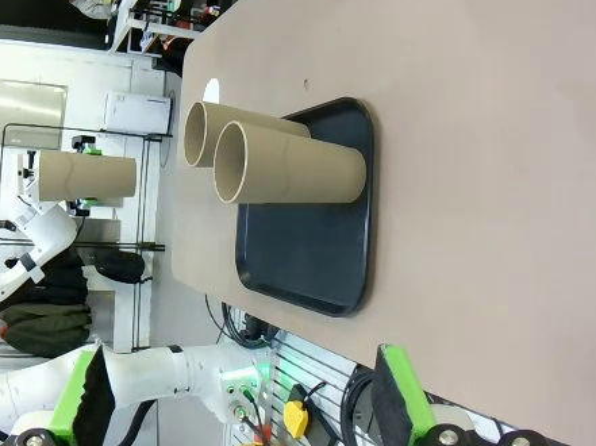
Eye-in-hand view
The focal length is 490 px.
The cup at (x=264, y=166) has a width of 7.1 cm.
